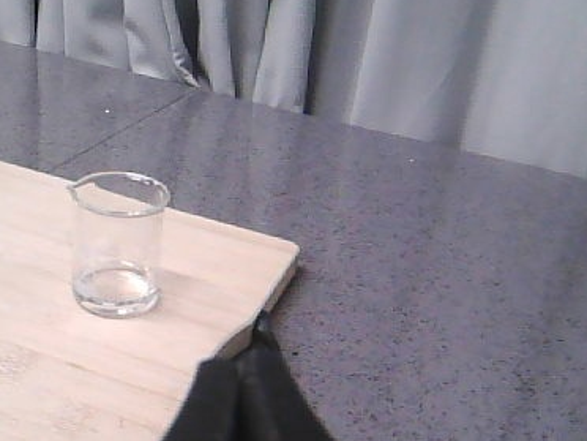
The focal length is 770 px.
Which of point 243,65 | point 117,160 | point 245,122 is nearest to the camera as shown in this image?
point 117,160

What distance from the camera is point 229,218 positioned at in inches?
21.64

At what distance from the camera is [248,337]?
404mm

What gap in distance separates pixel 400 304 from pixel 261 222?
12.6 centimetres

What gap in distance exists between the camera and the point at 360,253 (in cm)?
53.0

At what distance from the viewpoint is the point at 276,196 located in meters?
0.597

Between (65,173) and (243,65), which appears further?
(243,65)

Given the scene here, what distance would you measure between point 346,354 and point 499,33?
435 mm

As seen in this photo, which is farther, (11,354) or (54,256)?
(54,256)

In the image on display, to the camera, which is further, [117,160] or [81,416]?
[117,160]

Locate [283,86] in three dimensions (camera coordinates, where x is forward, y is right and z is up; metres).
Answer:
(0.795, -0.011, 0.139)

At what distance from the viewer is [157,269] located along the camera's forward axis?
1.299 ft

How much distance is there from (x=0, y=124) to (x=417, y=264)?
0.370 meters

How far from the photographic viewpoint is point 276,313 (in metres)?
0.445

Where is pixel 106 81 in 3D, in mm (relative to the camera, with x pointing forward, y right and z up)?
(798, -196, 146)

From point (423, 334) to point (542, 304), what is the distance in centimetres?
10.1

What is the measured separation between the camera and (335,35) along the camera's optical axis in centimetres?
77.7

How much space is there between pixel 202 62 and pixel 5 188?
364 mm

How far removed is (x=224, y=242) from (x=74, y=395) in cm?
16.7

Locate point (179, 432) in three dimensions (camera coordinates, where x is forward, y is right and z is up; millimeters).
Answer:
(90, -13, -24)

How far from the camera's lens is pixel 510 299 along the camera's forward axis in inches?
19.86

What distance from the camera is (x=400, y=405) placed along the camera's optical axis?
0.388 metres

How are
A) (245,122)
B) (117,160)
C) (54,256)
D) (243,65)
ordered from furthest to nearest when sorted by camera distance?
(243,65) > (245,122) > (117,160) > (54,256)
